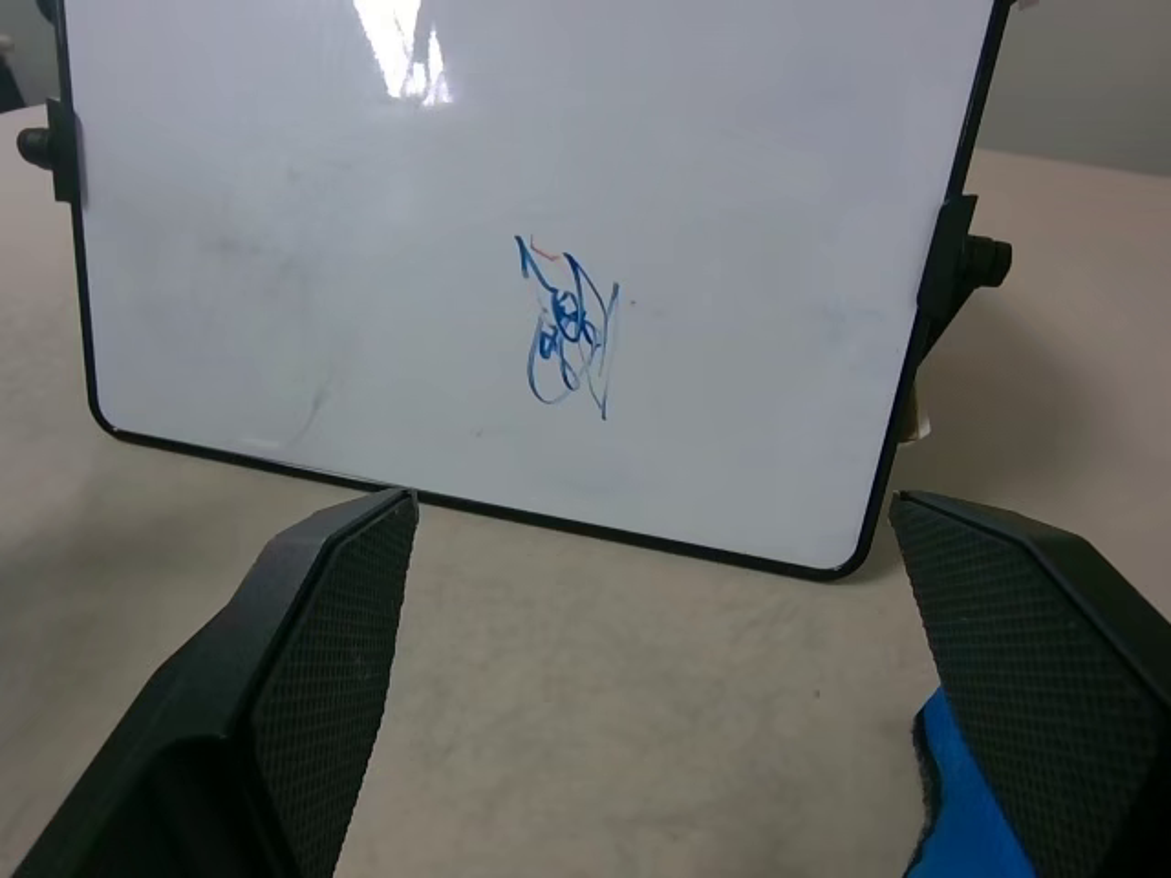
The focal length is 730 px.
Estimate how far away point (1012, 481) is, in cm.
26.9
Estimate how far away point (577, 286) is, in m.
0.217
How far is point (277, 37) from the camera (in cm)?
21.6
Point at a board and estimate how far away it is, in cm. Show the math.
Position in the image: (368, 240)
Opposite edges: (79, 289), (974, 289)
Apparent size = 974 - 79 = 895 px
True size ~ 29.4 cm
Distance = focal length * true size / apparent size = 730 * 29.4 / 895 = 24.0 cm
